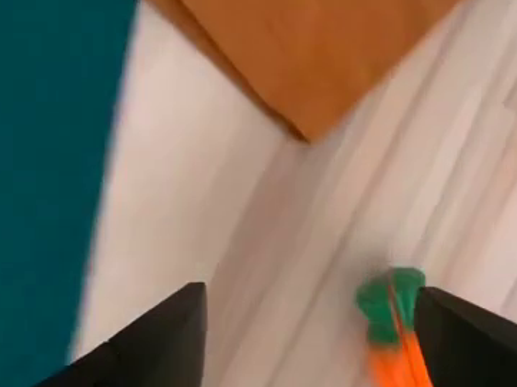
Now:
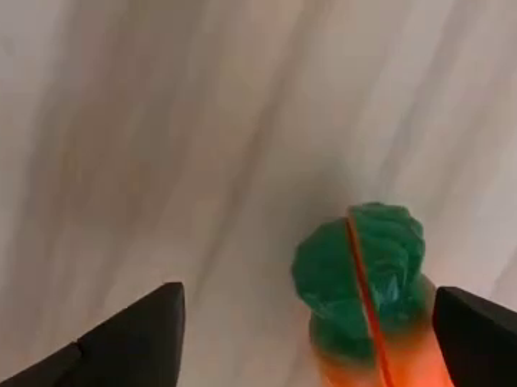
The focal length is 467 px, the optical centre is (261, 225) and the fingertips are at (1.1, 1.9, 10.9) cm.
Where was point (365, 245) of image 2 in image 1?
[396, 283]
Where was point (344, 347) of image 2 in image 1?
[384, 337]
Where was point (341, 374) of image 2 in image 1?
[383, 356]
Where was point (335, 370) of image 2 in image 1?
[380, 354]
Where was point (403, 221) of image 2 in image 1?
[418, 274]
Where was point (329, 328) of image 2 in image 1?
[376, 327]
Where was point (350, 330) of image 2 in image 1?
[387, 325]
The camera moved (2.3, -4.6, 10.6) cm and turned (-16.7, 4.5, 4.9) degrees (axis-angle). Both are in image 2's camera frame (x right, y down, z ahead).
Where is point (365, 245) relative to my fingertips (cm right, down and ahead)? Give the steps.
Same point in image 1: (396, 283)
Lens distortion: small
With the camera's turn undone = (396, 283) rotated by (16.7, -4.5, -4.9) degrees = (357, 136)
Parallax in y = 136 - 245 = -109 px
Pixels from centre = 136 - 225 = -89 px
Depth = (focal length * move down - pixels from centre * move ahead) / parallax = (467 * (-4.6) - (-89) * 10.6) / (-109) = (-2148.2 - (-943.4)) / (-109) = -1204.8 / (-109) = 11.1 cm
Right of the camera = (x - centre x) * depth / focal length = (365 - 261) * 11.1 / 467 = 2.5 cm
Down from the camera = (y - centre y) * depth / focal length = (245 - 225) * 11.1 / 467 = 0.5 cm
Offset = (right, down, depth) - fingertips = (2.5, 0.5, 11.1) - (1.1, 1.9, 10.9) = (1.4, -1.4, 0.2) cm
Would closing now pinch that exact spot? maybe
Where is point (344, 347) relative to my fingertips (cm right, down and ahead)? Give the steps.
Same point in image 1: (384, 337)
Lens distortion: small
With the camera's turn undone = (384, 337) rotated by (16.7, -4.5, -4.9) degrees = (346, 189)
Parallax in y = 189 - 347 = -158 px
Pixels from centre = 189 - 225 = -36 px
Depth = (focal length * move down - pixels from centre * move ahead) / parallax = (467 * (-4.6) - (-36) * 10.6) / (-158) = (-2148.2 - (-381.6)) / (-158) = -1766.6 / (-158) = 11.2 cm
Right of the camera = (x - centre x) * depth / focal length = (344 - 261) * 11.2 / 467 = 2.0 cm
Down from the camera = (y - centre y) * depth / focal length = (347 - 225) * 11.2 / 467 = 2.9 cm
Offset = (right, down, depth) - fingertips = (2.0, 2.9, 11.2) - (1.1, 1.9, 10.9) = (0.9, 1.0, 0.3) cm
Would closing now pinch that exact spot? maybe
